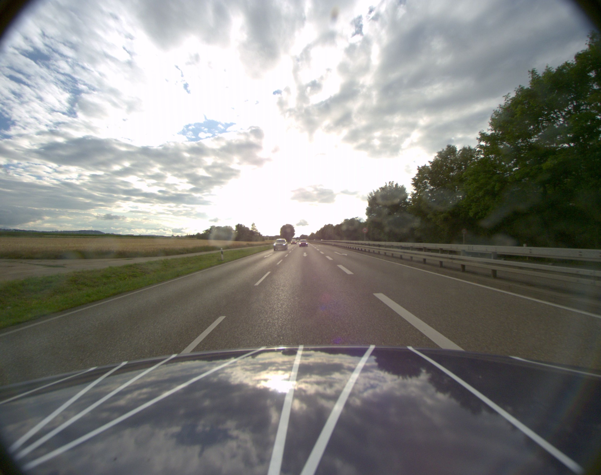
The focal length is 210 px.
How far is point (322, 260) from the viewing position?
1539 centimetres

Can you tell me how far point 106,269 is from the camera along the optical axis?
12.6 meters

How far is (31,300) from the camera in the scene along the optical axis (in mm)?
7041

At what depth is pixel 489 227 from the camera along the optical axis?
21.1m

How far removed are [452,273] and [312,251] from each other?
57.4 ft

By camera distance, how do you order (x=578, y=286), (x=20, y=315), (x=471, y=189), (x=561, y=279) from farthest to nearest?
(x=471, y=189), (x=20, y=315), (x=561, y=279), (x=578, y=286)

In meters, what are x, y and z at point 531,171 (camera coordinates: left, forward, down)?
(-15.67, 14.37, -4.68)

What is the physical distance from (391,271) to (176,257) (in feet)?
65.0

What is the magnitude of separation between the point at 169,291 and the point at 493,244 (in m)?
27.1

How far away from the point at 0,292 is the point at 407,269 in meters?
15.6

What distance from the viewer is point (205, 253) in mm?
27567

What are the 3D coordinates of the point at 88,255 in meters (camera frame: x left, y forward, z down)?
(17.44, 17.30, 1.31)

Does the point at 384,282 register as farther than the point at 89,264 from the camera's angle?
No

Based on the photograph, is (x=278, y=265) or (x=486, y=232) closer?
(x=278, y=265)

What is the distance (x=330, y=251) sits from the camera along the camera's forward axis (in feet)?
80.7

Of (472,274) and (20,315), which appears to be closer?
(20,315)

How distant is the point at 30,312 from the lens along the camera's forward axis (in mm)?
5547

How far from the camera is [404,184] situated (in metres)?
43.6

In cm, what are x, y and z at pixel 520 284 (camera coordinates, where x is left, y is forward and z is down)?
(-700, 675, 141)

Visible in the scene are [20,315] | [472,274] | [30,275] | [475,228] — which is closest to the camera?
[20,315]

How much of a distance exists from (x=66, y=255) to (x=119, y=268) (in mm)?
9025

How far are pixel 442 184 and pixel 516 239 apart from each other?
11.0 m

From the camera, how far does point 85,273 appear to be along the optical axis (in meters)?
10.4
